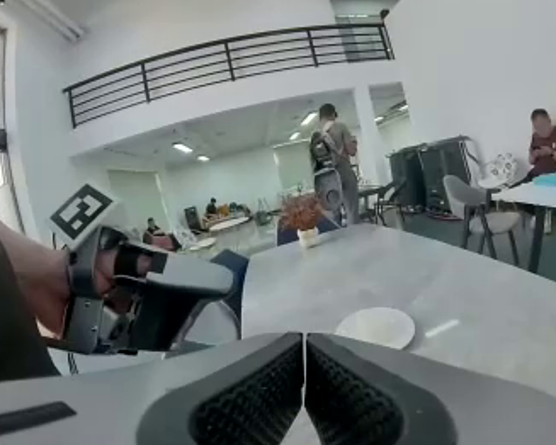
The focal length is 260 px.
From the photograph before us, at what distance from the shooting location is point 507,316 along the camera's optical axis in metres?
0.35

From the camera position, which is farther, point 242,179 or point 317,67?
point 242,179

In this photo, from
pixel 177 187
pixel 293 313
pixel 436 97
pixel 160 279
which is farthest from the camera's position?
pixel 177 187

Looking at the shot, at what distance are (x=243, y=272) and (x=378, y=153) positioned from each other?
401.3cm

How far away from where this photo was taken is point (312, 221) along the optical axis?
3.545ft

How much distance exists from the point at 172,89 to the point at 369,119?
345.5cm

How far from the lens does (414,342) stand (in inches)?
15.80

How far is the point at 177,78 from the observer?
388.4cm

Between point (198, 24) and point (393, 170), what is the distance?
4.22 meters

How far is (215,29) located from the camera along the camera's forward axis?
148.35 inches

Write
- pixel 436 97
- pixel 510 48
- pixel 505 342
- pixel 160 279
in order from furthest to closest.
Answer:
pixel 436 97, pixel 510 48, pixel 505 342, pixel 160 279

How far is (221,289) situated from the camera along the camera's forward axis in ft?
0.73

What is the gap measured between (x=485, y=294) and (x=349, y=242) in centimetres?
63.7

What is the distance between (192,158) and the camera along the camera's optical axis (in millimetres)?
6856

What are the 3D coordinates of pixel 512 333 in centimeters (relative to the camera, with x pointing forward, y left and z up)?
(31.4, -38.7, -19.4)

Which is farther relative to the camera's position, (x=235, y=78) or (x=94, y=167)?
(x=94, y=167)

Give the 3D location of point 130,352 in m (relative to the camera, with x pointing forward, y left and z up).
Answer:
(0.223, 0.145, -0.126)

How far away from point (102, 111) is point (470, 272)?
5265mm

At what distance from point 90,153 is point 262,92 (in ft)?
10.96

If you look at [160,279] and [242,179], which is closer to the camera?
[160,279]

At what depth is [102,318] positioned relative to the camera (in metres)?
0.19

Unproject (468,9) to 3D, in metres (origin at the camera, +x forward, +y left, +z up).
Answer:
(2.102, -2.317, 2.673)

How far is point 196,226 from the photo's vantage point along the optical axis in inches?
289.92
